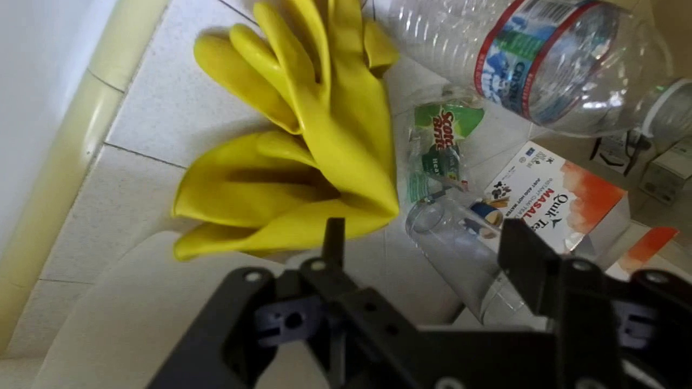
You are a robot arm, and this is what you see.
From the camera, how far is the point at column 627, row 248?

The point at column 627, row 248 sits about 452 mm away.

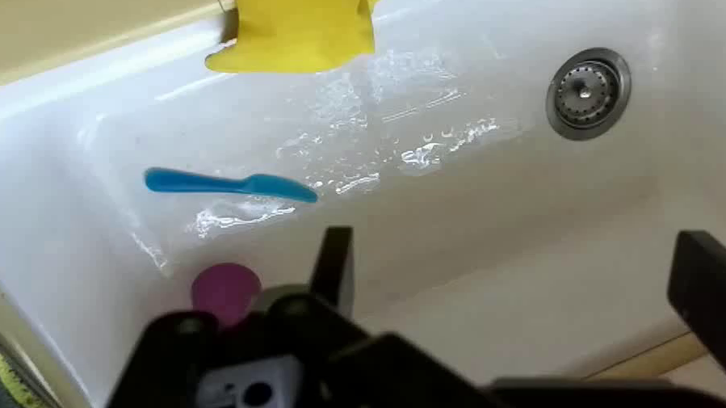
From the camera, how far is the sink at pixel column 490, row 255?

The sink at pixel column 490, row 255 sits about 742 mm away.

